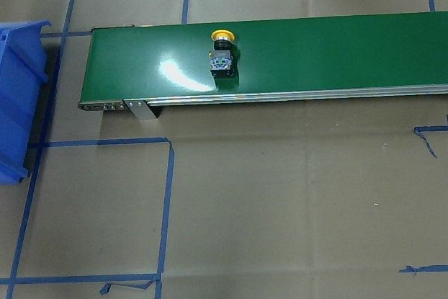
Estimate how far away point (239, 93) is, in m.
0.853
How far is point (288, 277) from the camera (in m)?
0.787
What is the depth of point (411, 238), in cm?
79.8
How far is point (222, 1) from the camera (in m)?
1.019
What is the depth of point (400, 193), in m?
0.832
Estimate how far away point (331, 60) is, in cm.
86.5
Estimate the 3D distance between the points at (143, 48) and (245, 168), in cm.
28.5
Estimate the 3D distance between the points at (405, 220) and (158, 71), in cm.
48.8
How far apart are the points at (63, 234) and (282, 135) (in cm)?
40.1
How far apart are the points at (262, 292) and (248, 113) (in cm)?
31.5
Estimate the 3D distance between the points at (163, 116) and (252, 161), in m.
0.190
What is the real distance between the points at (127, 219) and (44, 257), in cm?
14.5
